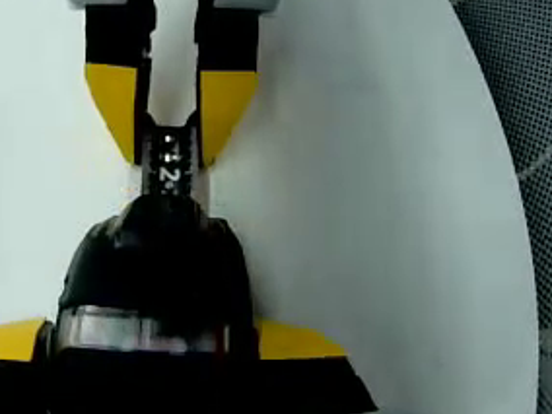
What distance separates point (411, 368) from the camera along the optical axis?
0.572 feet

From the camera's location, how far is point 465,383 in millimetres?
177

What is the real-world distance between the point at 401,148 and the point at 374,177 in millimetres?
24

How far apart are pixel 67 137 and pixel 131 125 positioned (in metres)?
0.04

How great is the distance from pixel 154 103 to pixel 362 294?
0.13 metres

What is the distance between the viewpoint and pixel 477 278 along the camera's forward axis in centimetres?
19.3

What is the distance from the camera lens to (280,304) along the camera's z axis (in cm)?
17.2

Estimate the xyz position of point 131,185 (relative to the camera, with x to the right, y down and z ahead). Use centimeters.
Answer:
(-6.3, -0.9, 17.2)

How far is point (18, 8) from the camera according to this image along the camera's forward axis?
188mm

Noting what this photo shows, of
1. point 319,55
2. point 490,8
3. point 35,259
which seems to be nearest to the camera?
point 35,259

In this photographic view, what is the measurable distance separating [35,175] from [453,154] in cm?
21.3

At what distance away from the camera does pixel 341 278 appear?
0.590ft

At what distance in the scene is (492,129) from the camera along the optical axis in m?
0.22

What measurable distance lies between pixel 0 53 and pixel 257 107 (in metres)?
0.15

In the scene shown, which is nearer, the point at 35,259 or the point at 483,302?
the point at 35,259

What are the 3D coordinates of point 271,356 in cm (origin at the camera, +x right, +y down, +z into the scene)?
(0.1, 3.6, 9.5)

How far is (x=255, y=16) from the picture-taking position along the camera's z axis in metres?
0.13

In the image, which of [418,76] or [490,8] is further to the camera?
[490,8]

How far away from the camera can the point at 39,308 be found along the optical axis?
0.15 metres

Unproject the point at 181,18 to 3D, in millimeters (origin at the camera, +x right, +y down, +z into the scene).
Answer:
(-49, -103, 204)

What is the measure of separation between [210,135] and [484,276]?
156 millimetres

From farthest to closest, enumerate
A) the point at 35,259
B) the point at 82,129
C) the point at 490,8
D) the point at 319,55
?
the point at 490,8, the point at 319,55, the point at 82,129, the point at 35,259

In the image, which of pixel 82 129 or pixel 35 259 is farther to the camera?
pixel 82 129
